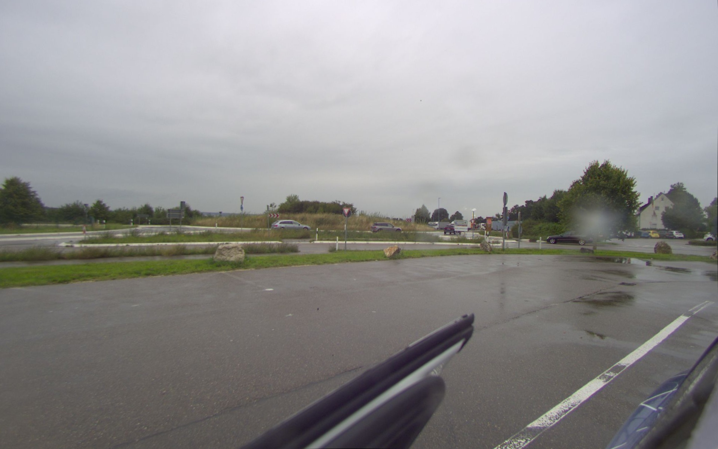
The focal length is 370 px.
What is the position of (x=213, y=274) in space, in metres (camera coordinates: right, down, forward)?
(-3.35, 1.25, 8.83)

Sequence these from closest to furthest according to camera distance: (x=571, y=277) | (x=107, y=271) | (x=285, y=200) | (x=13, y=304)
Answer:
1. (x=13, y=304)
2. (x=107, y=271)
3. (x=571, y=277)
4. (x=285, y=200)

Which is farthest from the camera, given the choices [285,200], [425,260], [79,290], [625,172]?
[285,200]

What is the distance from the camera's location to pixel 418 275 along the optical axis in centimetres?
953

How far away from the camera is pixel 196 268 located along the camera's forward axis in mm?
9616

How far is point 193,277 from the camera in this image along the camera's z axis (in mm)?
8480

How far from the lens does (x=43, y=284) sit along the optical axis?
728 centimetres

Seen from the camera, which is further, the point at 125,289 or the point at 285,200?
the point at 285,200

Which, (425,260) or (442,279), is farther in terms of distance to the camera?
(425,260)

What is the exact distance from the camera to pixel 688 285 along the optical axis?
896 centimetres

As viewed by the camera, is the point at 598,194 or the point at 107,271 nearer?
the point at 107,271

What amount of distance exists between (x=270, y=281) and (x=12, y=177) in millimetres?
49073

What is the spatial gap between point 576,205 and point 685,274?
13.4 meters

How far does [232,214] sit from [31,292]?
55530 mm

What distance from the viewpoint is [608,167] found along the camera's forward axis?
74.6ft

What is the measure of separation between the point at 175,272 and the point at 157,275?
0.53m

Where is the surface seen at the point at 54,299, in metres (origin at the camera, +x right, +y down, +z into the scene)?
(-4.96, 1.26, 6.13)

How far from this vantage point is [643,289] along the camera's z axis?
8.38 m

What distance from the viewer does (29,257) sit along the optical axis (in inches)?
694

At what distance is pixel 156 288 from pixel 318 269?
404 centimetres

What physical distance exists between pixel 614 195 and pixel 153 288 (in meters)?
25.4

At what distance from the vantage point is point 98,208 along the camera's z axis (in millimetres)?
79994

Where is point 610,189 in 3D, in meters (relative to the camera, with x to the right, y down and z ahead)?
(15.49, -1.78, 22.48)
